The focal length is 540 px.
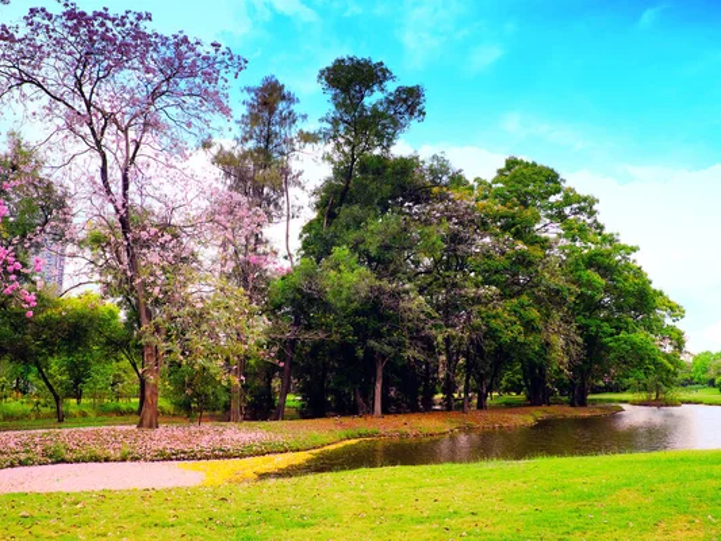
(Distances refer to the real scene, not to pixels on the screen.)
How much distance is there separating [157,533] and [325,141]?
29.2m

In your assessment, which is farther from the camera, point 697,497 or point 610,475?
point 610,475

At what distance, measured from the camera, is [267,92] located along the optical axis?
3316 cm

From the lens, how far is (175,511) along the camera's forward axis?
10055 millimetres

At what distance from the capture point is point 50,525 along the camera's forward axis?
9088mm

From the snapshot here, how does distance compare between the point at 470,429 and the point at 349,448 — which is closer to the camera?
the point at 349,448

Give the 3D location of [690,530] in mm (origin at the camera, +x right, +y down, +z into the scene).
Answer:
(5199, 4102, 8626)

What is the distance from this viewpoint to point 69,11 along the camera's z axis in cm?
1691

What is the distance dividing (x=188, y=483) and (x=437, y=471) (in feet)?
22.1

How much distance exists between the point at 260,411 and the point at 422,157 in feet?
73.9

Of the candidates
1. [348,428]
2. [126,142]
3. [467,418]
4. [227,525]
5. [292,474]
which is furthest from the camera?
[467,418]

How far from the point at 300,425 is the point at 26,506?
17.5 m

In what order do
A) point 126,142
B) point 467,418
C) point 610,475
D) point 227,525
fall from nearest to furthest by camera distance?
point 227,525
point 610,475
point 126,142
point 467,418

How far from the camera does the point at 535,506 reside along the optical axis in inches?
400

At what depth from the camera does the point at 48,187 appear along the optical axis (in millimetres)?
24148

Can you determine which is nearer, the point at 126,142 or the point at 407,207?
the point at 126,142

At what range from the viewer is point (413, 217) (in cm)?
3522

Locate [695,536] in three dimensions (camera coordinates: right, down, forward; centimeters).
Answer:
(513, 406, 837)

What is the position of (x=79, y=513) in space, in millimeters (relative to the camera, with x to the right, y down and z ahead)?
(-5176, 4466, 9886)

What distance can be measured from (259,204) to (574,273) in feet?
79.9

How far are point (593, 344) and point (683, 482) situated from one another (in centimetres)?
3595

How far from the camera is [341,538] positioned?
8.48m

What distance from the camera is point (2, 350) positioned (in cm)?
2803
